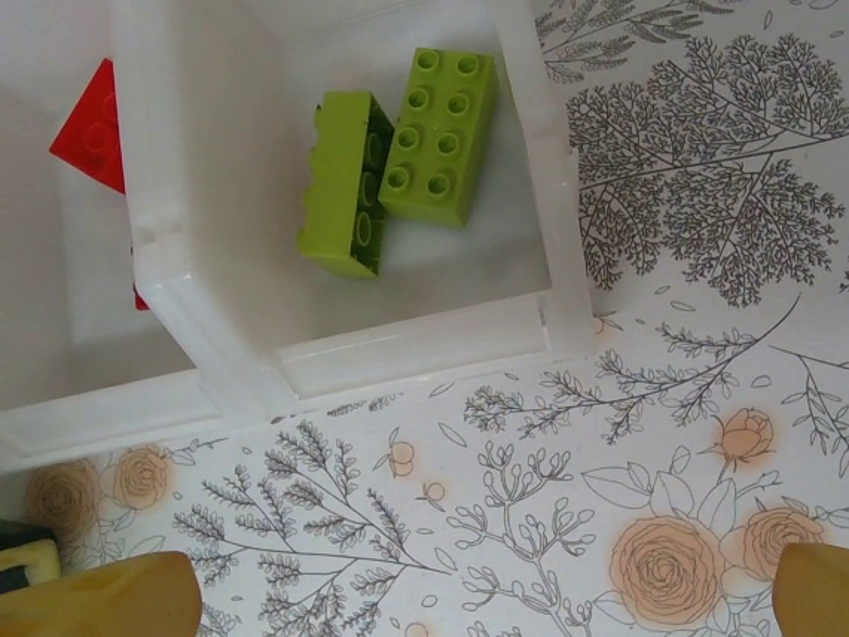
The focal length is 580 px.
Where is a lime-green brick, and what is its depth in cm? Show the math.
Location: (434, 167)
Opposite edges: (421, 220), (461, 52)
Apparent span = √((461 - 421)² + (220 - 52)²) = 173 px
Real span ≈ 6.5 cm
Depth = focal length · real span / apparent span = 580 · 6.5 / 173 = 21.8 cm
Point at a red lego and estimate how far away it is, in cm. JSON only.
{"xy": [86, 142], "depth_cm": 24.6}
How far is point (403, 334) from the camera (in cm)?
19.1
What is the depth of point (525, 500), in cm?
22.1
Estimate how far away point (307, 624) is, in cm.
23.1
